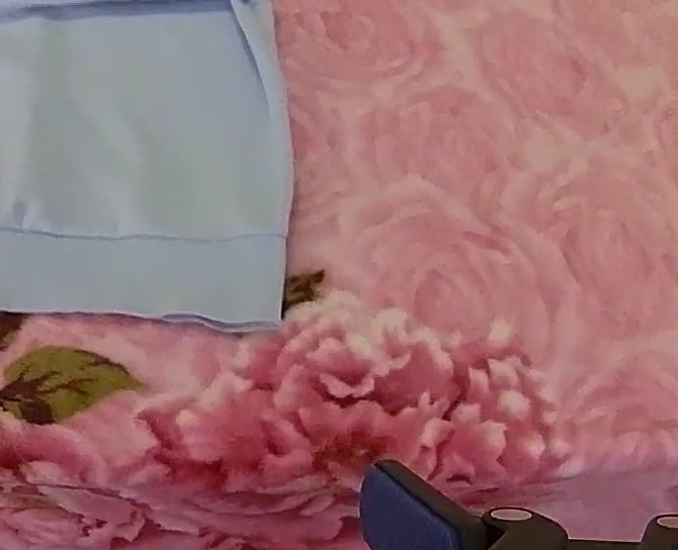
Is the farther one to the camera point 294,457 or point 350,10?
point 350,10

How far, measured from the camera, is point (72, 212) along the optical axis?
1.346 ft

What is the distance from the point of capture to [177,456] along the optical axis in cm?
38.1

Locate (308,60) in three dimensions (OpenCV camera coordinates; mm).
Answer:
(-18, -148, 505)

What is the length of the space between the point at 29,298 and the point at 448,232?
24.9 centimetres

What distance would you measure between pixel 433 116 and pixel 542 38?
0.126m

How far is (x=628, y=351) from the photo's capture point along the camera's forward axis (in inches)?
16.70

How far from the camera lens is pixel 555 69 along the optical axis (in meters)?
0.528

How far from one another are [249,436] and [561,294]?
0.201 metres

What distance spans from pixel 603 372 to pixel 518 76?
22.3cm

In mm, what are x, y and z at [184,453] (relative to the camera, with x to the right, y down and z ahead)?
(-79, 94, 382)

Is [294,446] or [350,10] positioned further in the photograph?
[350,10]

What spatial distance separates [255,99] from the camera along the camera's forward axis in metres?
0.464

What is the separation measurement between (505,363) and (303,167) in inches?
6.73

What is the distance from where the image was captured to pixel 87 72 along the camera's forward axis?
462 millimetres

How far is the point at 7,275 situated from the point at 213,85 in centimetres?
17.7

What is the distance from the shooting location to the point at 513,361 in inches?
16.30

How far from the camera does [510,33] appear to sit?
0.540 metres

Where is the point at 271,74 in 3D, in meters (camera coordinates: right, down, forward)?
(-0.040, -0.130, 0.474)

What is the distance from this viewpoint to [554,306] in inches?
17.02
